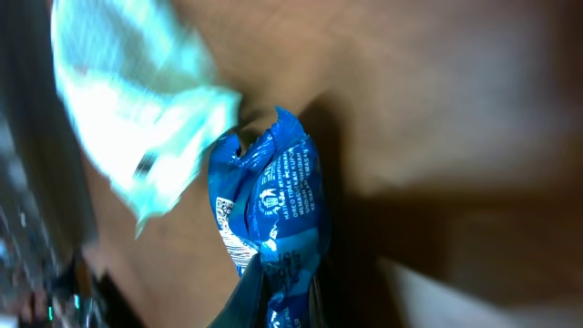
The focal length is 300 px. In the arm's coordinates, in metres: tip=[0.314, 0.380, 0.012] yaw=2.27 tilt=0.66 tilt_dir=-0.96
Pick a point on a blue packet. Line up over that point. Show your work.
Blue packet: at (266, 188)
Where the gripper would land: (322, 241)
Offset right in the image ≈ 0.000 m
Offset up in the image ≈ 0.033 m
Image right, in the arm's axes = (cos(yaw), sin(yaw)) = (cos(2.27), sin(2.27)) = (-0.644, 0.765)
Image up, in the arm's axes = (-sin(yaw), cos(yaw)) = (-0.765, -0.644)
Move = offset right * image right + offset up * image up = 0.000 * (-0.644, 0.765) + 0.033 * (-0.765, -0.644) = (-0.025, -0.021) m
New position = tip + move = (0.314, 0.380) + (-0.025, -0.021) = (0.289, 0.359) m
Distance to move = sqrt((-0.025)^2 + (-0.021)^2) = 0.033 m
Lined up already (within 0.02 m)? 0.033 >= 0.02, so no
